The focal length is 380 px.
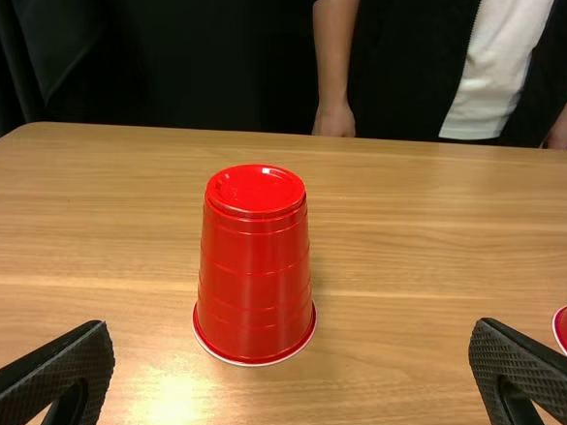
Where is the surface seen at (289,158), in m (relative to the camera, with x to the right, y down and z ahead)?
(0.008, -0.077, 0.543)

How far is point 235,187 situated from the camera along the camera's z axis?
0.764 ft

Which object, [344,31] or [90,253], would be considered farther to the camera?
[344,31]

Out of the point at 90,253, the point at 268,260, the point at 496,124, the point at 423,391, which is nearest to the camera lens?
the point at 268,260

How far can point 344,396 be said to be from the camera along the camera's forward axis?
243mm

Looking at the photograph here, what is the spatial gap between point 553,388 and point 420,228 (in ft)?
1.195

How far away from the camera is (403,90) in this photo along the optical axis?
2.045ft

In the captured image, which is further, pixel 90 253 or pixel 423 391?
pixel 90 253

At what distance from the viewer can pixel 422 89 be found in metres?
0.620

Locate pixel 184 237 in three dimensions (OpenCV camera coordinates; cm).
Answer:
(-9.8, 2.5, 37.6)

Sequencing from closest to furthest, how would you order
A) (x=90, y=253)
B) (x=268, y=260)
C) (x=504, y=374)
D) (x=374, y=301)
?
(x=504, y=374) < (x=268, y=260) < (x=374, y=301) < (x=90, y=253)

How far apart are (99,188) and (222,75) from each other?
0.298 meters

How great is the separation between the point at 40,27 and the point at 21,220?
1.175 ft

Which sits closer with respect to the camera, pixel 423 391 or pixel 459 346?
pixel 423 391

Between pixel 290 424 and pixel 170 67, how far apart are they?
1.866 feet

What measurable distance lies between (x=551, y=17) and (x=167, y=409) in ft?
2.382

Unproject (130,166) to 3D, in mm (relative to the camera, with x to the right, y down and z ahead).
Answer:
(-200, -60, 497)

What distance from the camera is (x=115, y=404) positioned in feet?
0.759

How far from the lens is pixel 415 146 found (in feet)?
1.986

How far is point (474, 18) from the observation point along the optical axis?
561 mm

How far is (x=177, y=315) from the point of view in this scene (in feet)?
0.962

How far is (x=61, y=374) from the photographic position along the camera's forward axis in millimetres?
65

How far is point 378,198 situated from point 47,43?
553mm
